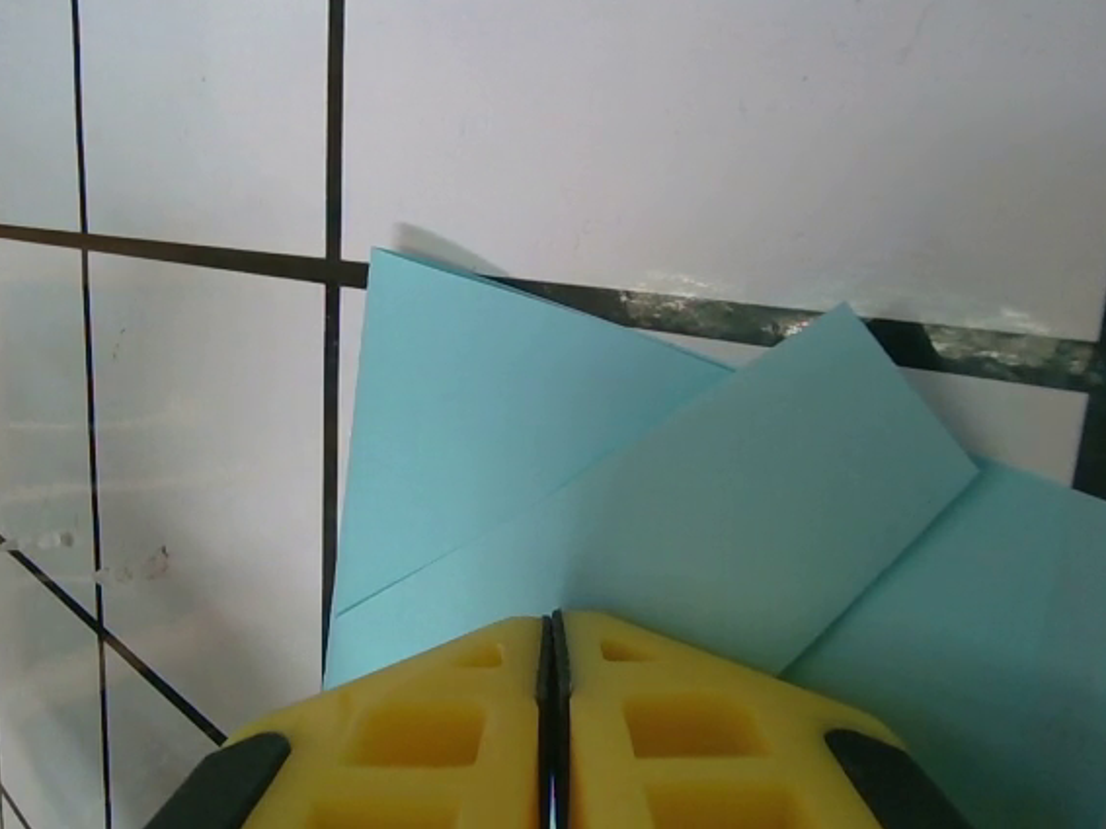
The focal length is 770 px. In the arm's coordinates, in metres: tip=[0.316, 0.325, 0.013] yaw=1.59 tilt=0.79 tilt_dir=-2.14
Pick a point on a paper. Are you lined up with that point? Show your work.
Paper: at (1005, 646)
Where the gripper would land if lowered straight down: (571, 647)
Offset right in the picture ≈ 0.047 m
Offset up in the picture ≈ 0.012 m
Picture right, in the arm's axes = (cos(yaw), sin(yaw)) = (cos(1.59), sin(1.59)) = (-0.019, 1.000)
Picture up, in the arm's axes = (-sin(yaw), cos(yaw)) = (-1.000, -0.019)
Move = offset right × picture right + offset up × picture up = 0.047 × (-0.019, 1.000) + 0.012 × (-1.000, -0.019) = (-0.013, 0.047) m
Goal = tip + move = (0.316, 0.325) + (-0.013, 0.047) = (0.303, 0.372) m
Distance to move = √((-0.013)² + 0.047²) = 0.049 m
Lined up (within 0.02 m)? 0.049 ≥ 0.02, so no
